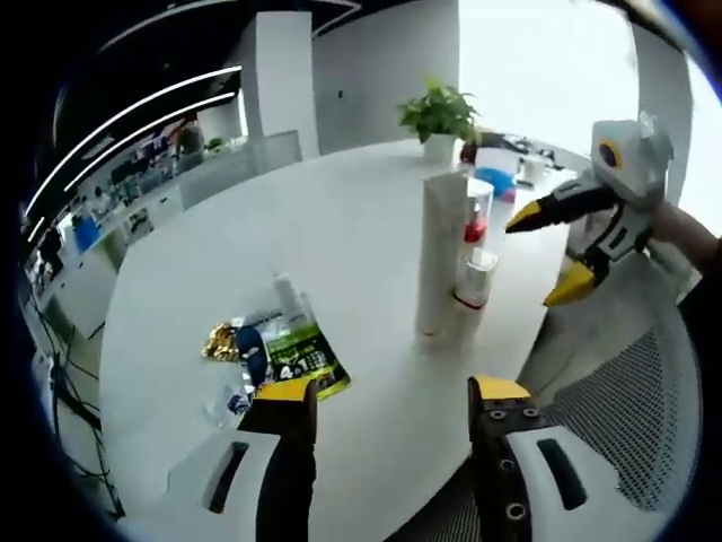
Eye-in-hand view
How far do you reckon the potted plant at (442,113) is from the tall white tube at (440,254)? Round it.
86 cm
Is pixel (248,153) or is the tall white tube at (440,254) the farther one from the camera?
pixel (248,153)
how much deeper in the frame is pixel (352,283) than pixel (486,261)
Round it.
16 cm
